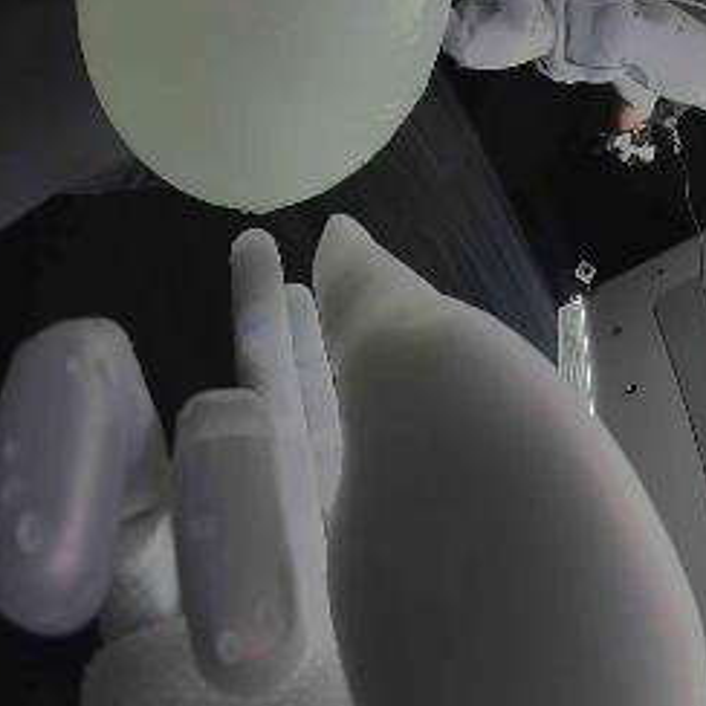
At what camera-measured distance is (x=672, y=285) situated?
200.1 cm

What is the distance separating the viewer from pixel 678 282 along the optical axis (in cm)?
197.6

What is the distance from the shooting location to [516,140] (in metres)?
2.491

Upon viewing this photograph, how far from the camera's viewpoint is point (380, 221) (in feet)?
4.074

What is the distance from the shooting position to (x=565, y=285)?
2803 mm

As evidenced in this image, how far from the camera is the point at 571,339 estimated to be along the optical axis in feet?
8.230

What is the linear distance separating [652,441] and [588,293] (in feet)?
4.759

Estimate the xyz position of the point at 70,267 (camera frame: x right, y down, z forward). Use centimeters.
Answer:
(-43.3, -10.7, 50.9)

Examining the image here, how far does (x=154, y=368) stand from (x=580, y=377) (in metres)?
2.372

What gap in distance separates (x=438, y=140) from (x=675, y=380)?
5.396 feet

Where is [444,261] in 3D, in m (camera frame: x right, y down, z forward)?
(0.363, -0.296, 1.516)

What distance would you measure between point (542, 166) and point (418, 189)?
152.6 cm

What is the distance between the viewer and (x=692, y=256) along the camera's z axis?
1.983m

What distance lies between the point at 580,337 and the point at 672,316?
0.685 meters

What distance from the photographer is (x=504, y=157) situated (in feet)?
8.514

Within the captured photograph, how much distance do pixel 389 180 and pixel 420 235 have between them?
206 millimetres

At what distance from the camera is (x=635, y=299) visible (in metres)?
2.233

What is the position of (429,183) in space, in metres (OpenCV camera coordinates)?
(0.333, -0.609, 1.657)
